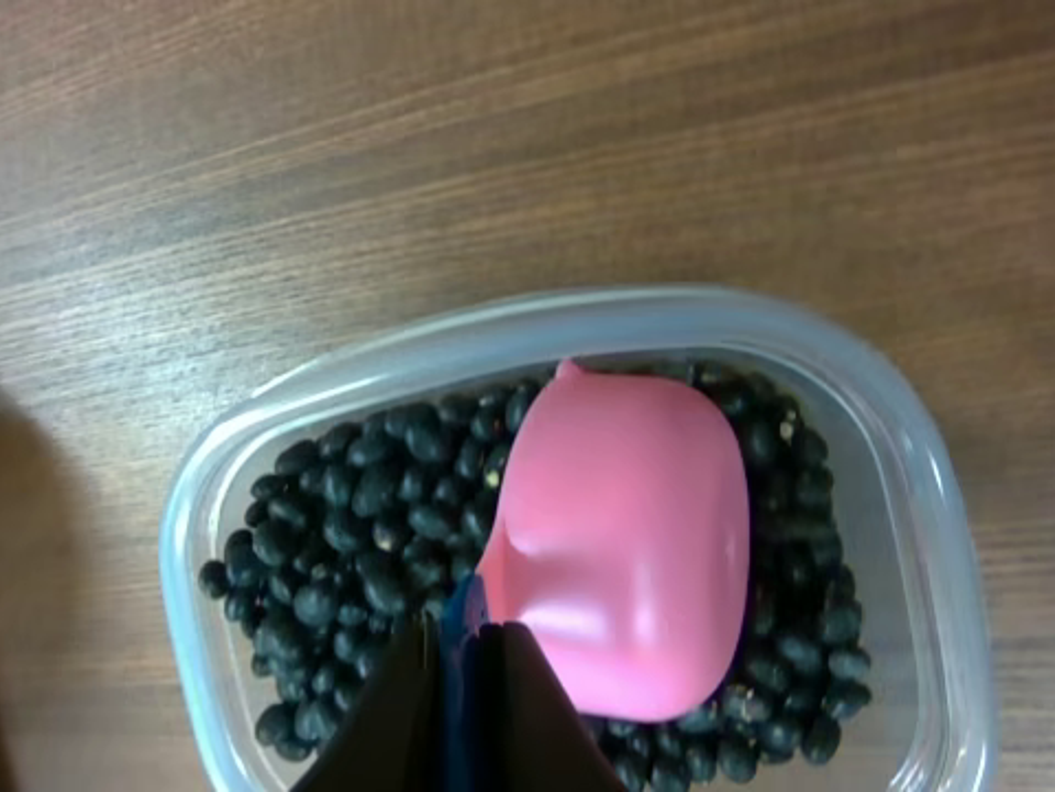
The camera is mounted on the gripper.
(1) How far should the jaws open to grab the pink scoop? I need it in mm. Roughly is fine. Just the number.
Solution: 49
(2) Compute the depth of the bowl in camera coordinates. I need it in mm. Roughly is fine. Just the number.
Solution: 124
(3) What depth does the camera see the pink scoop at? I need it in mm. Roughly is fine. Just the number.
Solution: 131
